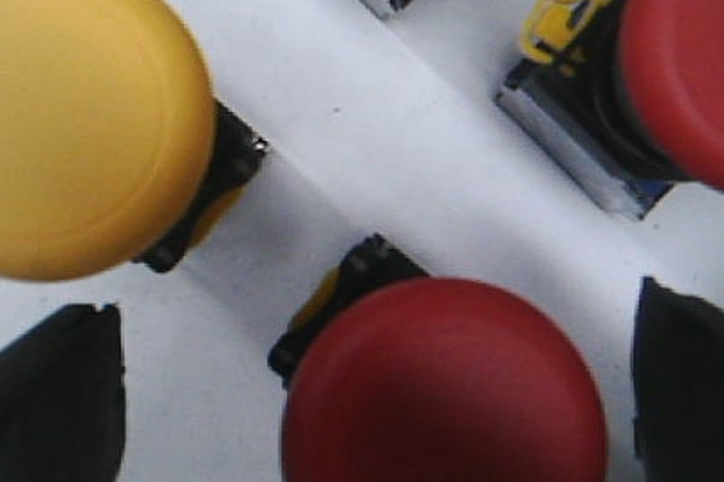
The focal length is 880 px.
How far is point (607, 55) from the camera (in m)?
0.132
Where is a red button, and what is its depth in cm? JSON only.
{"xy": [445, 446], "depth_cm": 10.0}
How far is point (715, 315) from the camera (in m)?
0.106
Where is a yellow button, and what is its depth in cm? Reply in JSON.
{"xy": [44, 116], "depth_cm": 10.0}
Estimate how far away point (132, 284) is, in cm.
17.3
